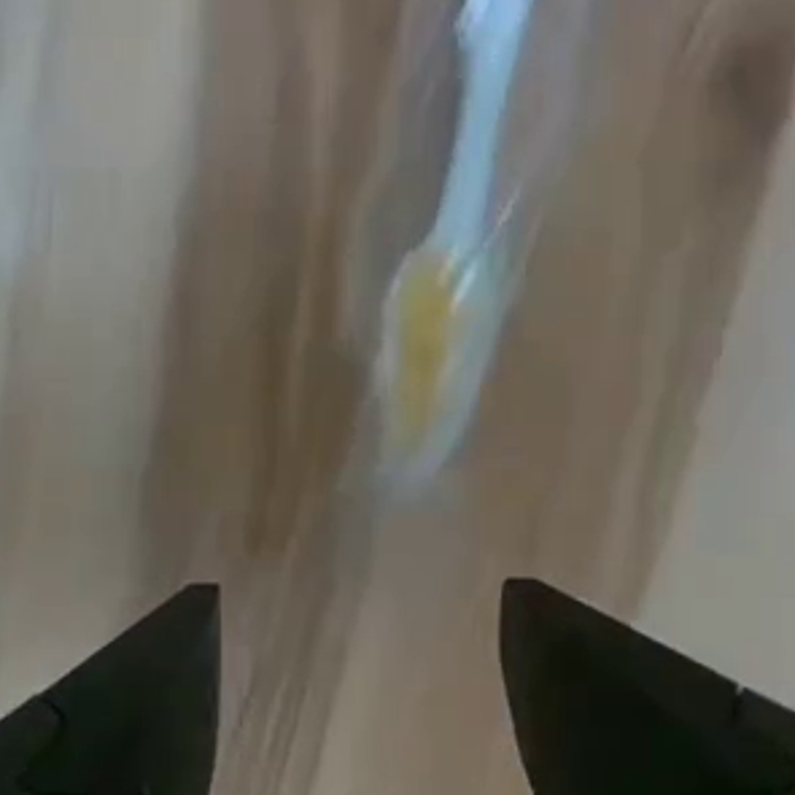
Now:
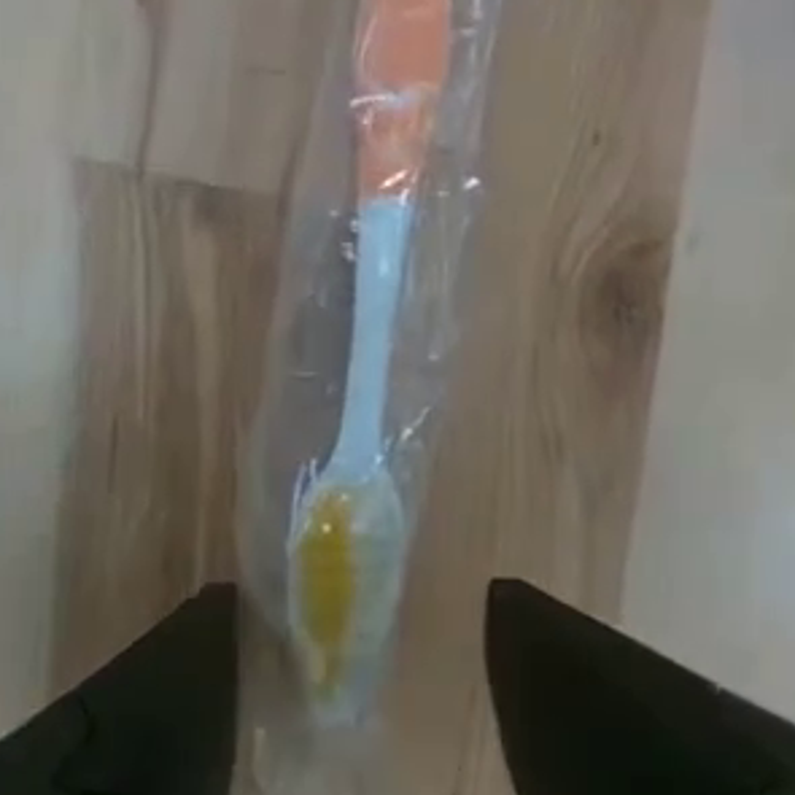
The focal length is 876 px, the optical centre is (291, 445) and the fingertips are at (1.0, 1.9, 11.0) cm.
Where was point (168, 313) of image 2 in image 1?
[285, 73]
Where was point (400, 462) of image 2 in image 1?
[497, 241]
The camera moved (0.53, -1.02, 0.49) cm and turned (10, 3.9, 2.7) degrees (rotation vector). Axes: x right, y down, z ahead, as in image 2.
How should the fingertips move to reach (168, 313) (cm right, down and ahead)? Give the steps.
In image 1: (285, 73)
Lens distortion: small
Corrected for the turn = (285, 73) rotated by (-10, -3.9, -2.7) degrees = (214, 244)
Disparity in y = 244 - 313 = -69 px
Pixels from centre = 244 - 445 = -201 px
Depth = (focal length · move down - pixels from centre · move ahead) / disparity = (876 · (-1.02) - (-201) · 0.49) / (-69) = (-893.52 - (-98.49)) / (-69) = -795.03 / (-69) = 11.5 cm
Right of the camera = (x - centre x) · depth / focal length = (168 - 291) · 11.5 / 876 = -1.6 cm
Down from the camera = (y - centre y) · depth / focal length = (313 - 445) · 11.5 / 876 = -1.7 cm
Offset = (right, down, depth) - fingertips = (-1.6, -1.7, 11.5) - (1.0, 1.9, 11.0) = (-2.6, -3.6, 0.5) cm
Between the fingers? no
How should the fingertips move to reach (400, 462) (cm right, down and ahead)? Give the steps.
In image 1: (497, 241)
Lens distortion: small
Corrected for the turn = (497, 241) rotated by (-10, -3.9, -2.7) degrees = (425, 391)
Disparity in y = 391 - 462 = -71 px
Pixels from centre = 391 - 445 = -54 px
Depth = (focal length · move down - pixels from centre · move ahead) / disparity = (876 · (-1.02) - (-54) · 0.49) / (-71) = (-893.52 - (-26.46)) / (-71) = -867.06 / (-71) = 12.2 cm
Right of the camera = (x - centre x) · depth / focal length = (400 - 291) · 12.2 / 876 = 1.5 cm
Down from the camera = (y - centre y) · depth / focal length = (462 - 445) · 12.2 / 876 = 0.2 cm
Offset = (right, down, depth) - fingertips = (1.5, 0.2, 12.2) - (1.0, 1.9, 11.0) = (0.5, -1.7, 1.2) cm
Between the fingers? no
